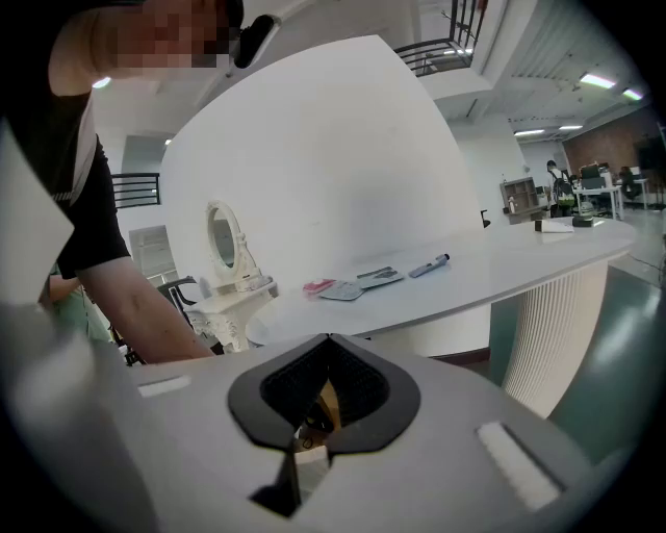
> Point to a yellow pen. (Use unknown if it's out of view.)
unknown
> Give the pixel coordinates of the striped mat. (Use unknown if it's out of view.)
unknown
